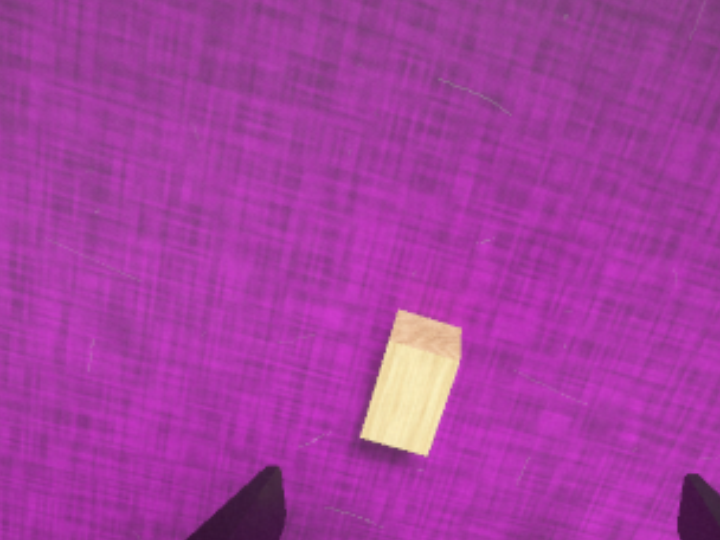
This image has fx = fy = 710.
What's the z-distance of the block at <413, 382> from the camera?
It's 222 mm away.
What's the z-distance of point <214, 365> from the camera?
It's 264 mm away.
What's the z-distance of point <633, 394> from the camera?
It's 242 mm away.
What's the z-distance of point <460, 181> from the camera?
It's 232 mm away.
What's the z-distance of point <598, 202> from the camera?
It's 227 mm away.
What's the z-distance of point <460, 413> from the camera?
It's 255 mm away.
